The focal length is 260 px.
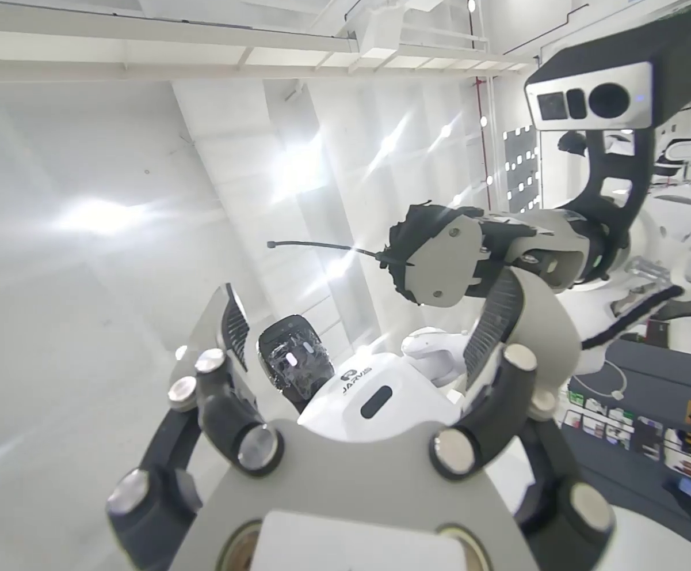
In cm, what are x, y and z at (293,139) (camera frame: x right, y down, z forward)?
(-58.9, -167.7, 282.4)

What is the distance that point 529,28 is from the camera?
3757 mm

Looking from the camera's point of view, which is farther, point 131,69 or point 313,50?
point 313,50

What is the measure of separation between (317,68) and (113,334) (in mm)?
3073

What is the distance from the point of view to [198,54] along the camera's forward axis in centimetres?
178.5

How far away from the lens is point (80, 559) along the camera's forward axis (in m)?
2.31

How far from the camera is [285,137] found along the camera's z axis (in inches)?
109.45

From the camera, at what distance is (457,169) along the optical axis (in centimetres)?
473.5

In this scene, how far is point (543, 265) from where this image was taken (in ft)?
0.52

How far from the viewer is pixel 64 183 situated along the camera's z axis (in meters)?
1.88

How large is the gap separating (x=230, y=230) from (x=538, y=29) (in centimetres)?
570.2

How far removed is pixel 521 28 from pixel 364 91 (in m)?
3.17

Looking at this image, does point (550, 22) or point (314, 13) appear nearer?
point (314, 13)

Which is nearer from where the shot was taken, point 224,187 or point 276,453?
point 276,453

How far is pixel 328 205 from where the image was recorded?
3306 mm

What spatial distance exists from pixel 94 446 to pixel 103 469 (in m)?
0.21

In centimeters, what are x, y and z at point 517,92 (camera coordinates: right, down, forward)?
(346.7, -388.7, 468.3)

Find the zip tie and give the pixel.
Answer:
(313, 246)
